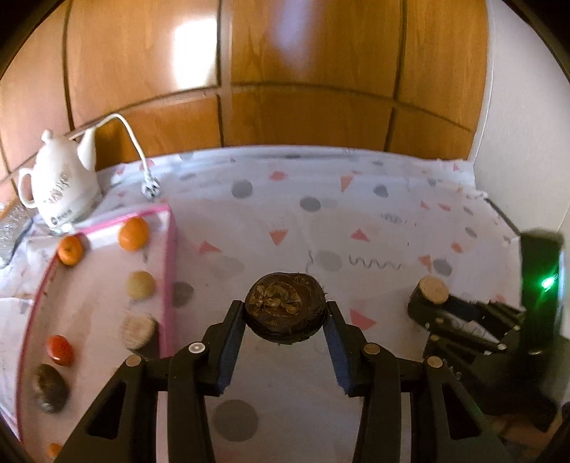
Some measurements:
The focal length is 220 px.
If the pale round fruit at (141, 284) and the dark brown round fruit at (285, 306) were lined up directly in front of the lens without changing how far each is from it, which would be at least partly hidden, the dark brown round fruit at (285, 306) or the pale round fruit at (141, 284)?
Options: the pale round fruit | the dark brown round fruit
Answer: the pale round fruit
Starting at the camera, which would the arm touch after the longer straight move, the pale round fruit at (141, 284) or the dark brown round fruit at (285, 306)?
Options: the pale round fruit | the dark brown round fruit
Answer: the pale round fruit
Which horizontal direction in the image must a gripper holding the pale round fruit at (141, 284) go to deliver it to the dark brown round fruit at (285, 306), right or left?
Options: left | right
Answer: right
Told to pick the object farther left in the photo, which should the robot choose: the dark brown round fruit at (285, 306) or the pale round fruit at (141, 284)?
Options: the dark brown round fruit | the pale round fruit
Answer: the pale round fruit
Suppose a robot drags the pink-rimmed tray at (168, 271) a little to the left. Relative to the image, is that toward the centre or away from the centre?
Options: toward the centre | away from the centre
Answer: away from the centre
